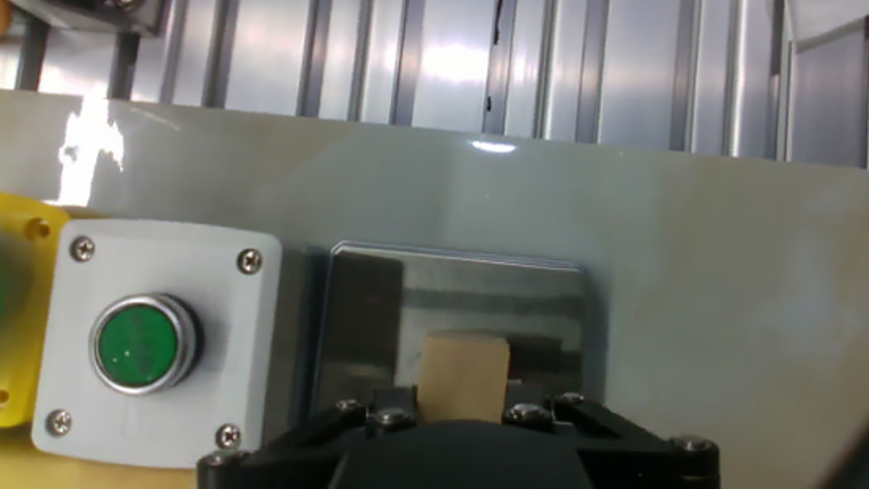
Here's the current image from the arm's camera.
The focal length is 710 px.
The green button at pixel <139, 344>: how wide?
1. 1.3 cm
2. 2.3 cm
3. 0.7 cm
4. 4.2 cm
-> 2
